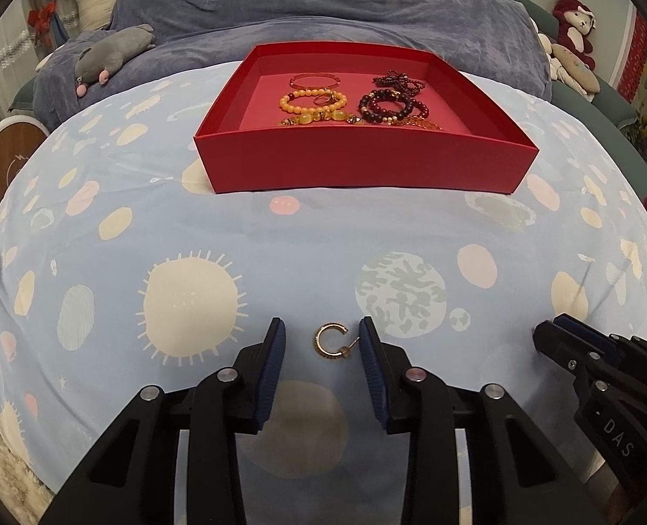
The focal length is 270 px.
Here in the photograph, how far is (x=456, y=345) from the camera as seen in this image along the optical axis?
123mm

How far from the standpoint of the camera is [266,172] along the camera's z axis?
160mm

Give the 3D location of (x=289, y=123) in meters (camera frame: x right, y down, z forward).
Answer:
(-0.030, -0.122, 0.212)

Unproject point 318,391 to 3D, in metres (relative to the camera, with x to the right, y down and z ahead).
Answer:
(-0.002, 0.059, 0.113)

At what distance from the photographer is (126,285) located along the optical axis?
13.6 centimetres

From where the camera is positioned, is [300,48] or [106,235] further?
[300,48]

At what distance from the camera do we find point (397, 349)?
0.10 meters

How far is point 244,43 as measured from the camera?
1.996ft

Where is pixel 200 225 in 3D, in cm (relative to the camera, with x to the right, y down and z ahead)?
(-8.0, -2.4, 16.0)

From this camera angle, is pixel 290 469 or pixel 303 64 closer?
pixel 290 469

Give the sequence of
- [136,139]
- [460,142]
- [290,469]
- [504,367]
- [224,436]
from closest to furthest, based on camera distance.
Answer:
[224,436] → [290,469] → [504,367] → [460,142] → [136,139]

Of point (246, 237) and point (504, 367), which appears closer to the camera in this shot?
point (504, 367)

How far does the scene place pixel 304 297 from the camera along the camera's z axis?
137 mm

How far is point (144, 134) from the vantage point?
0.744 feet

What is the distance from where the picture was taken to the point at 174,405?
0.217 ft

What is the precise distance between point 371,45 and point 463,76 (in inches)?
5.10

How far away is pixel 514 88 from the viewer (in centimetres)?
67.8

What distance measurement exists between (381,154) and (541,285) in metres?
0.14

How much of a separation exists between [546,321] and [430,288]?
3.09 inches

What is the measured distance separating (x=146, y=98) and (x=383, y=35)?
76.9cm

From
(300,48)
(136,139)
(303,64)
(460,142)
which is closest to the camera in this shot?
(460,142)

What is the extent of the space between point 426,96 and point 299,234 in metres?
0.26

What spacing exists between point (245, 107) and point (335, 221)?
17.4 centimetres
